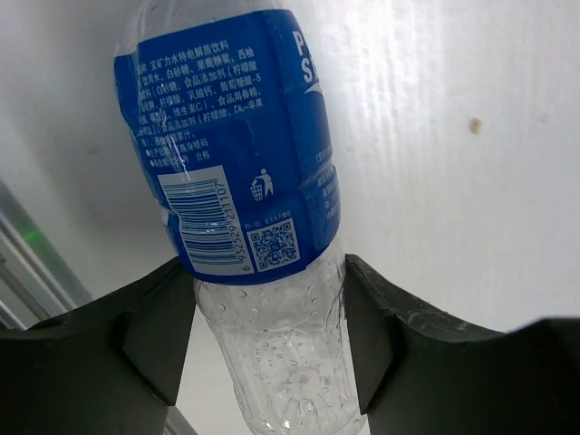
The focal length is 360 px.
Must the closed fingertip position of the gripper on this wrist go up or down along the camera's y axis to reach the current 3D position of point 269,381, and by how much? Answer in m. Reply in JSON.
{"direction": "down", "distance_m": 0.045}

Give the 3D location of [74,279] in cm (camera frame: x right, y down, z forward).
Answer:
(-11.2, 3.1, 18.9)

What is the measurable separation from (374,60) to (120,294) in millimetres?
121

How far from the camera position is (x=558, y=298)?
8.09 inches

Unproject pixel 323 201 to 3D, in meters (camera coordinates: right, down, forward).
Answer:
(0.012, -0.006, 0.106)

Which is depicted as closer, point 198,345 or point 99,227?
point 198,345

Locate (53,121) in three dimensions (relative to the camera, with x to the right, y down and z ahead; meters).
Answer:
(-0.095, -0.041, 0.146)

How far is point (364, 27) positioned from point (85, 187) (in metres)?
0.14

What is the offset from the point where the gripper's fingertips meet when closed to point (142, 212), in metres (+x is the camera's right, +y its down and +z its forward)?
(-0.061, -0.021, 0.019)

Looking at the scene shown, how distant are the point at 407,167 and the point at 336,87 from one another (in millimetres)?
49

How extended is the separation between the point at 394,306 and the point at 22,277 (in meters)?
0.20

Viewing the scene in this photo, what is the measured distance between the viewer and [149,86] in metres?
0.09

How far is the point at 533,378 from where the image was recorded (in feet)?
0.10

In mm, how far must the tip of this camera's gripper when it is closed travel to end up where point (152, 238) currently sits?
65

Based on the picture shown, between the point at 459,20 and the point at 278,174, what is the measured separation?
9.8cm

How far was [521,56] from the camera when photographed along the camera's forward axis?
13.8cm

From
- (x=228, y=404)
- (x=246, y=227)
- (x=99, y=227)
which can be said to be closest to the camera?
(x=246, y=227)

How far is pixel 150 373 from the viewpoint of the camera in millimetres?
75

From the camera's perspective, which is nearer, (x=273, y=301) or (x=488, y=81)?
(x=273, y=301)

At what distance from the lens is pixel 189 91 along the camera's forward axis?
0.09 m

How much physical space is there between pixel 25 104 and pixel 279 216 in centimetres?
12.0

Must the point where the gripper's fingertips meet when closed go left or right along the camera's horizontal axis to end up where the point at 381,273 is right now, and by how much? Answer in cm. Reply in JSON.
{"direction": "right", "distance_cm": 5.8}

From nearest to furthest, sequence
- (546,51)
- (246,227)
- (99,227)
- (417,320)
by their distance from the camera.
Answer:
1. (417,320)
2. (246,227)
3. (546,51)
4. (99,227)

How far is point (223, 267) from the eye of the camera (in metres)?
0.11

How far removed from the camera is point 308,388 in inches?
5.44

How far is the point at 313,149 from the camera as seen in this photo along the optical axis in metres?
0.10

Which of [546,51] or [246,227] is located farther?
[546,51]
